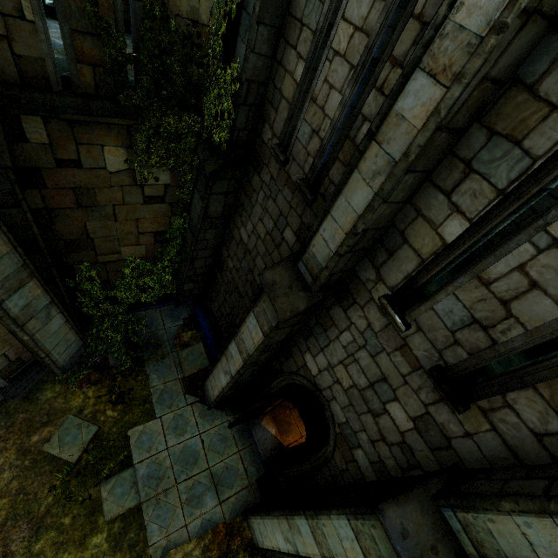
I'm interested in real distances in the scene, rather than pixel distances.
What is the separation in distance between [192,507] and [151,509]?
888mm

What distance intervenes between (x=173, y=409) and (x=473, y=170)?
8.12m

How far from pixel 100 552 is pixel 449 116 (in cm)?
922

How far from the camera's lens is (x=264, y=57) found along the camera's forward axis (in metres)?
4.39

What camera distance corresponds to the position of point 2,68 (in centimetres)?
399

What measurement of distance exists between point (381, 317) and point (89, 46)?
19.1 ft

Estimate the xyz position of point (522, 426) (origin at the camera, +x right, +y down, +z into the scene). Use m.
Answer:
(2.18, 1.32, 2.50)

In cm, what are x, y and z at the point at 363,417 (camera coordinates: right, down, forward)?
(125, 205, 414)

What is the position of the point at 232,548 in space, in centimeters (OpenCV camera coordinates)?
(-103, 595, 615)

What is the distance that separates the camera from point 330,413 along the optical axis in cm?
470

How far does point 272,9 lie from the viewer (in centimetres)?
395

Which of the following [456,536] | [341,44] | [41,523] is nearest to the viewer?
[456,536]

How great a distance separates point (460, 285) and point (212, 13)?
18.0 ft

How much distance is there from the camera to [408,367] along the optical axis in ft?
11.2

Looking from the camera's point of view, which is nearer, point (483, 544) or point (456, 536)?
point (483, 544)

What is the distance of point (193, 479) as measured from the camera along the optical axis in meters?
6.78

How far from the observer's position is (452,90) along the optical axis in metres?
2.04

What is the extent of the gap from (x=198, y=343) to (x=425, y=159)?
7.62 meters

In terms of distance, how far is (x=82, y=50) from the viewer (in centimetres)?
419

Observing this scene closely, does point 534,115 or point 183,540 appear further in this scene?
point 183,540

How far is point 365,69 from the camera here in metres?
3.20

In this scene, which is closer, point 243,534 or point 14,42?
point 14,42

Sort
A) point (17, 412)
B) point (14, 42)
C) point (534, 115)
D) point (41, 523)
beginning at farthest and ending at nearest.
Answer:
1. point (17, 412)
2. point (41, 523)
3. point (14, 42)
4. point (534, 115)
